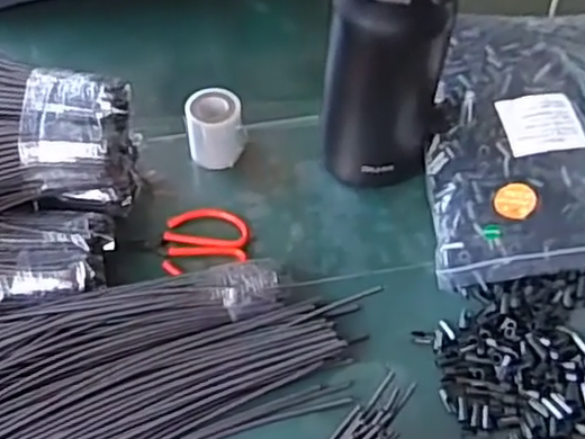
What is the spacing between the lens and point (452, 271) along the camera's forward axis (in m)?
0.554

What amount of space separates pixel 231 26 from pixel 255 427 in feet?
1.489

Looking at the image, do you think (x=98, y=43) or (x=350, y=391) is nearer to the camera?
(x=350, y=391)

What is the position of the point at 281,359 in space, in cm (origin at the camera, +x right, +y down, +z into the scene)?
(-0.8, 10.6, 51.1)

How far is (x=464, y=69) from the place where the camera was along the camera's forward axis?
2.174 feet

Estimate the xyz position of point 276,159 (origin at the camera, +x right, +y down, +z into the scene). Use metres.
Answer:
(-0.017, -0.052, 0.668)

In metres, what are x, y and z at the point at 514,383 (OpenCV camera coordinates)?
(0.160, 0.120, 0.504)

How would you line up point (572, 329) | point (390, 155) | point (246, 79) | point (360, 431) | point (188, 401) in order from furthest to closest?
1. point (246, 79)
2. point (390, 155)
3. point (572, 329)
4. point (188, 401)
5. point (360, 431)

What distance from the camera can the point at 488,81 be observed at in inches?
25.60

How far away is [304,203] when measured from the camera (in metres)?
0.630

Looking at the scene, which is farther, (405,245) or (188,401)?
(405,245)

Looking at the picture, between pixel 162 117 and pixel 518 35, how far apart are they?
1.119ft

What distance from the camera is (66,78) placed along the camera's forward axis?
51.4cm

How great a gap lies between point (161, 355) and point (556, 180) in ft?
1.223

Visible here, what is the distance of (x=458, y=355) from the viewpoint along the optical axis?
0.526 metres

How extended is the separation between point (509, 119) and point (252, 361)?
28.9 cm

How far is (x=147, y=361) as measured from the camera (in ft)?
1.604

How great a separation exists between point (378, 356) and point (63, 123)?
0.287m

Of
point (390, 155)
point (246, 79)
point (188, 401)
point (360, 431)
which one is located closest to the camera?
point (360, 431)

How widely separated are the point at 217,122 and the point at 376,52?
0.155 metres

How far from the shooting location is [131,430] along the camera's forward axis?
1.552 feet

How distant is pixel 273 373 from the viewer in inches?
20.01

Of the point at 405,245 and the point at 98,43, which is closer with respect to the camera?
the point at 405,245
